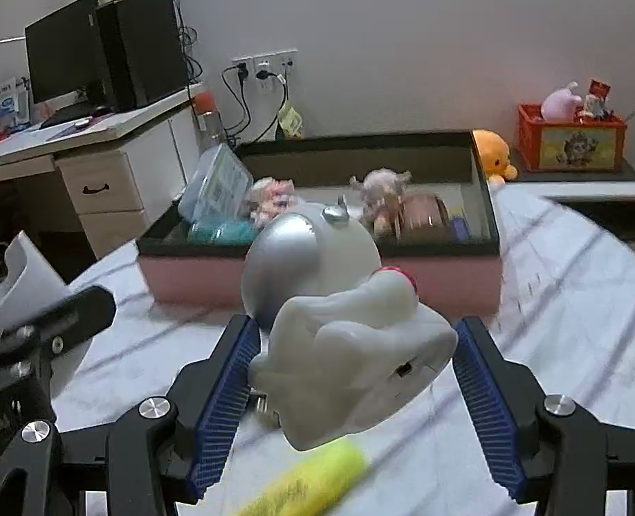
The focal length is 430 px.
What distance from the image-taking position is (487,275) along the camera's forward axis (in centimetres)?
26.4

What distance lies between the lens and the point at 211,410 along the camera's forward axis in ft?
0.273

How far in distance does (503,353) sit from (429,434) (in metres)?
0.073

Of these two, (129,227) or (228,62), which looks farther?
(228,62)

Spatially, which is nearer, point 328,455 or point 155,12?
point 328,455

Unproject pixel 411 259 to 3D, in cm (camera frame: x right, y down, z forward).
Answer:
(6.0, 0.1, 27.0)

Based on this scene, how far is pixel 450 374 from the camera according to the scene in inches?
9.40

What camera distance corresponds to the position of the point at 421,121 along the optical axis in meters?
1.361

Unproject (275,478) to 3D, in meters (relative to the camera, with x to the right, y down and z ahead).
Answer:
(-0.024, 0.115, 0.202)

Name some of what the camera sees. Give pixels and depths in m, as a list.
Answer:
- white striped cover (570, 367): 0.218 m
- shell (20, 284): 0.156 m
- yellow highlighter (279, 509): 0.176 m
- silver dome (283, 264): 0.115 m

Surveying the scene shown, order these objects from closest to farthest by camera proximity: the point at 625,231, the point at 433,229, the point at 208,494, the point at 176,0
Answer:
the point at 208,494 < the point at 433,229 < the point at 625,231 < the point at 176,0

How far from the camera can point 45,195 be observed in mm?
2077

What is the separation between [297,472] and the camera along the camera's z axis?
0.191m

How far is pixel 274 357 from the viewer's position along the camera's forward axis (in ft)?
0.326

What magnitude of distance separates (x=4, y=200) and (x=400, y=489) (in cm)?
236.7

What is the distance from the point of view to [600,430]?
64mm

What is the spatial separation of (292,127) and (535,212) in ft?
3.550

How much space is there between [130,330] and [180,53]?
1.307 m
